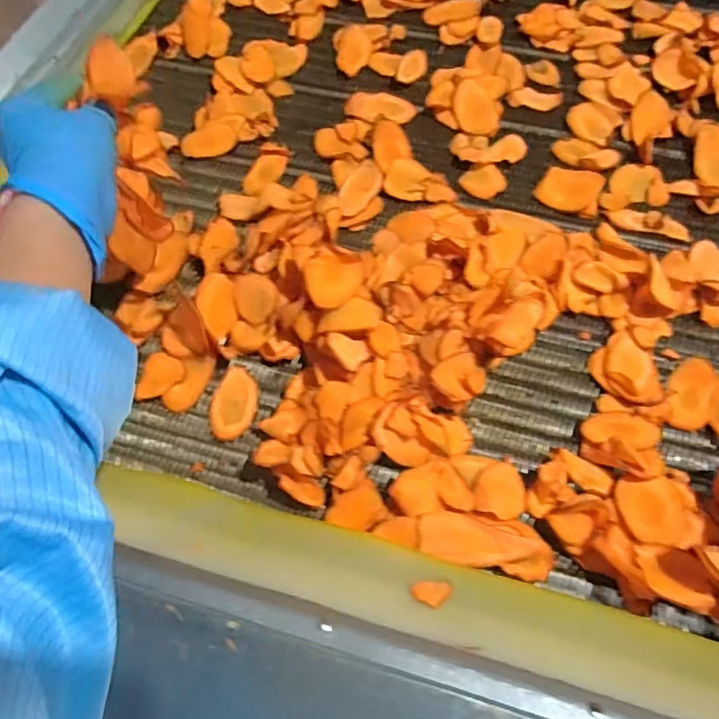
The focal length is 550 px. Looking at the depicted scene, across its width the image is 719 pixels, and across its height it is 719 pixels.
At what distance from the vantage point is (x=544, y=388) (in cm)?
43.5

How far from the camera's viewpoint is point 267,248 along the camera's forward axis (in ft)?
1.644

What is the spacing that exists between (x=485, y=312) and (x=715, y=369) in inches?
7.51

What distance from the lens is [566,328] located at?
0.453m

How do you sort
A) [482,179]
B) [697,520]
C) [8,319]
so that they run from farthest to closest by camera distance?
[482,179]
[697,520]
[8,319]

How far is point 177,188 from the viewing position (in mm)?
556

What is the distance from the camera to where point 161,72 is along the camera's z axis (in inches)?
24.95

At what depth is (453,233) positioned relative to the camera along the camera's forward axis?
1.583 feet

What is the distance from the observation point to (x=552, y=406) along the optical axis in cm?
42.8

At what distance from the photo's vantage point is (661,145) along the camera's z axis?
0.531 metres

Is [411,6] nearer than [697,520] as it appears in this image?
No

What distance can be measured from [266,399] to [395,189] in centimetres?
23.2

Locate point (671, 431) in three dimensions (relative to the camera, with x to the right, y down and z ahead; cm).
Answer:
(24.3, 5.6, 41.1)

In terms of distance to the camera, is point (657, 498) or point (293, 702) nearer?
point (293, 702)

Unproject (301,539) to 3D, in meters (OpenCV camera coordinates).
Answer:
(-0.039, 0.123, 0.380)

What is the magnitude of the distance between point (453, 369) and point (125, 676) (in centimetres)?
28.8

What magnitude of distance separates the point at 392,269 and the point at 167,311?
0.197 metres

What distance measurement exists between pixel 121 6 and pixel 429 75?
0.370 metres

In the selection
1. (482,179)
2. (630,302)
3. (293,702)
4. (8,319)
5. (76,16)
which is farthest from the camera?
(76,16)

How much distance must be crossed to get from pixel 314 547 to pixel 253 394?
0.452 ft

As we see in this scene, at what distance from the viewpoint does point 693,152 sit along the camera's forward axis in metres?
0.513

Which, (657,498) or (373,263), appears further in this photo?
(373,263)

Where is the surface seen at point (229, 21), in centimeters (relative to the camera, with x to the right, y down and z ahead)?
(-15.0, -39.4, 67.0)
